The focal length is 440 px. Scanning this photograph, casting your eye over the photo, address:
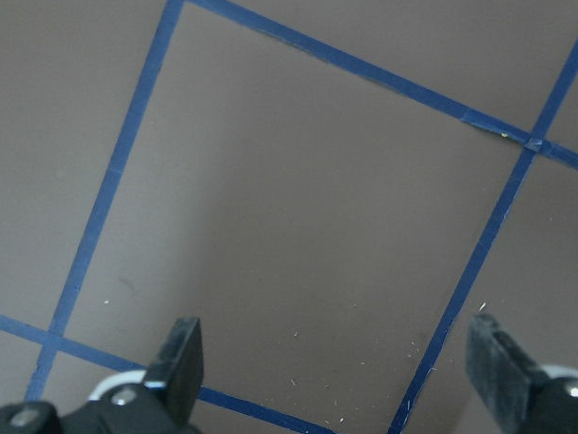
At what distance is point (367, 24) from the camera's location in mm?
275

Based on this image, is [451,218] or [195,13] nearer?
[195,13]

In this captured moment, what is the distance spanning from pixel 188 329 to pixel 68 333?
0.668ft

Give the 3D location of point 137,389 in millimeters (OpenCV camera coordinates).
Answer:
(-33, 37, 95)

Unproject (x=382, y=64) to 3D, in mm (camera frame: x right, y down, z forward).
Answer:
(59, -97, 278)

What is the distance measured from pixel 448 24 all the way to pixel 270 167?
0.144 m

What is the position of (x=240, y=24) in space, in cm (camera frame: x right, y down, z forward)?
(-3.0, -11.9, 27.3)

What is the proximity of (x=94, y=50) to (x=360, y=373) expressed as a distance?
0.884 ft

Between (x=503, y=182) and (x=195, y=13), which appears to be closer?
(x=195, y=13)

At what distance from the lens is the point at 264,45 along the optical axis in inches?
10.83

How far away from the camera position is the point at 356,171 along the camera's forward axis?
11.28 inches

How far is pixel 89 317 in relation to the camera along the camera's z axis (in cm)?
28.9

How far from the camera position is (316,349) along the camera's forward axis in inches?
11.70

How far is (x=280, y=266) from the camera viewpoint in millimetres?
291

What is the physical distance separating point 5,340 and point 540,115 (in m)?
0.380

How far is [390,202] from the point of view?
11.39 inches

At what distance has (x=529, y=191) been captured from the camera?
0.962 ft

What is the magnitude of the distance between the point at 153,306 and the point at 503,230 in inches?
9.39

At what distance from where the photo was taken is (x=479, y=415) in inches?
12.11

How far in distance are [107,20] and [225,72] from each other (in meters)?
0.077
